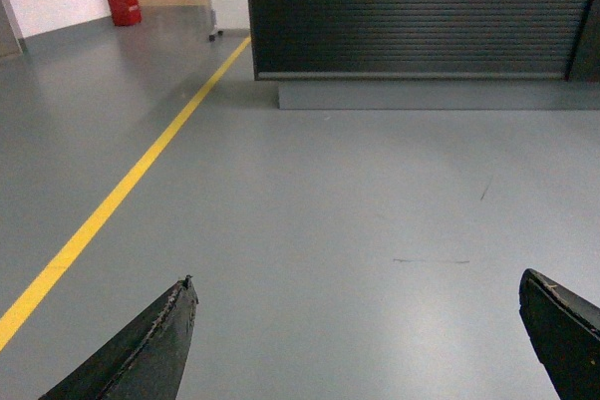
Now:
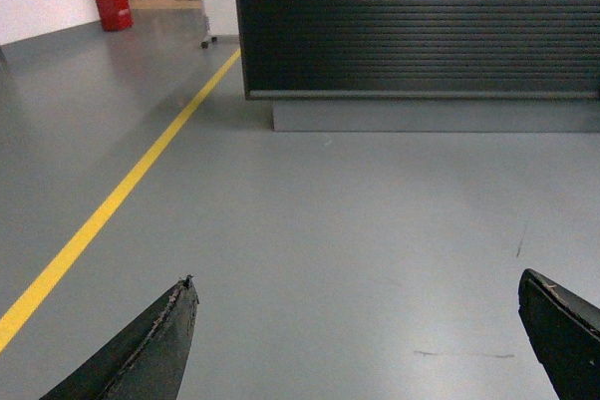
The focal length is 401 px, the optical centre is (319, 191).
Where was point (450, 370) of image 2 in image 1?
[426, 274]
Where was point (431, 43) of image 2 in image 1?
[417, 29]
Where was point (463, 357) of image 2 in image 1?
[436, 266]
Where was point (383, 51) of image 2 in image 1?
[376, 37]
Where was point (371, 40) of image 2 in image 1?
[365, 27]
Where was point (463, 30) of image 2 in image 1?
[445, 18]
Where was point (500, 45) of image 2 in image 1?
[478, 31]
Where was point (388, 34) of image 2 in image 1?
[380, 22]
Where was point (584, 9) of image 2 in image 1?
[549, 0]
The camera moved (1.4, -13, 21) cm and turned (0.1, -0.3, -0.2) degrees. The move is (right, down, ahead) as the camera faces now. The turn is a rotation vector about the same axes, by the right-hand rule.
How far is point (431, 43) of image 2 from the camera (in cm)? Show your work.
In image 1: (417, 29)
Lens distortion: small
With the camera's turn undone = (417, 29) rotated by (-0.1, 0.3, 0.2) degrees = (420, 30)
Disparity in y = 30 − 43 = -13 px
Pixels from centre = 30 − 191 = -161 px
Depth = (focal length × move down − pixels from centre × move ahead) ÷ disparity = (401 × (-13) − (-161) × 21) ÷ (-13) = (-5213 − (-3381)) ÷ (-13) = -1832 ÷ (-13) = 140.9 cm
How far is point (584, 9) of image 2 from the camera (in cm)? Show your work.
In image 1: (549, 0)
Lens distortion: small
With the camera's turn undone = (549, 0) rotated by (-0.1, 0.3, 0.2) degrees = (552, 1)
Disparity in x = 552 − 584 = -32 px
Pixels from centre = 552 − 319 = 233 px
Depth = (focal length × move right − pixels from centre × move ahead) ÷ disparity = (401 × 1.4 − 233 × 21) ÷ (-32) = (561.4 − 4893) ÷ (-32) = -4331.6 ÷ (-32) = 135.4 cm
